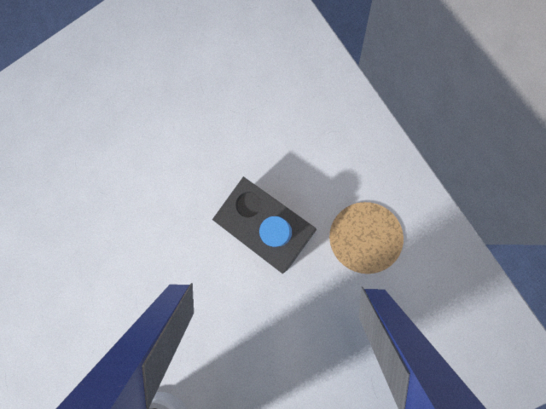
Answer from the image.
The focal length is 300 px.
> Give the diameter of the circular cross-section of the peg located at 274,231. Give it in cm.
3.1 centimeters
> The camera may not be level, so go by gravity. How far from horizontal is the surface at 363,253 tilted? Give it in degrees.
0 degrees
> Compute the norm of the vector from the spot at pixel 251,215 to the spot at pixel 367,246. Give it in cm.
14.4 centimeters
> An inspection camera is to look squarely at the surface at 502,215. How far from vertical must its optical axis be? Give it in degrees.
90 degrees
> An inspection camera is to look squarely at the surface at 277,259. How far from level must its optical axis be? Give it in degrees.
90 degrees
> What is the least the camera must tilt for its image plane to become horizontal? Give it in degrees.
12 degrees
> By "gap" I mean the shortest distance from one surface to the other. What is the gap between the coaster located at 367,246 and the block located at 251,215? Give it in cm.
1.6 centimeters
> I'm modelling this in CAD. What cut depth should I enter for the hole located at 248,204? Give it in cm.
0.9 centimeters
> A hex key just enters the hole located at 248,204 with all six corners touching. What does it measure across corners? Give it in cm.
3.0 centimeters
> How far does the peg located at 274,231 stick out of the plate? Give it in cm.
2.6 centimeters
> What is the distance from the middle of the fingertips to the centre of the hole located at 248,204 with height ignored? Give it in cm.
9.1 centimeters
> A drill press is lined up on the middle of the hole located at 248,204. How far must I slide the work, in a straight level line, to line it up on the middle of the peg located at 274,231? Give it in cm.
4.6 centimeters
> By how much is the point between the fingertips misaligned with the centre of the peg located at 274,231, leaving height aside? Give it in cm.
4.5 centimeters
